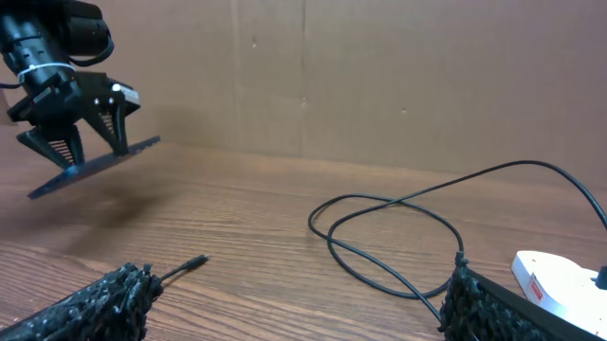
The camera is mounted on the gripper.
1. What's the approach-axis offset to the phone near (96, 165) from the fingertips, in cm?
24.3 centimeters or so.
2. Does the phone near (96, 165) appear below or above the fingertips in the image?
The phone near (96, 165) appears above the fingertips in the image.
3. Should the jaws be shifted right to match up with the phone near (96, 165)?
No
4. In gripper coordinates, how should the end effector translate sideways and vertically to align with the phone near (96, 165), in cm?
Shift 23.3 centimeters to the left and 6.8 centimeters down.
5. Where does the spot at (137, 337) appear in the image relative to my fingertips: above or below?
The spot at (137, 337) appears below the fingertips in the image.
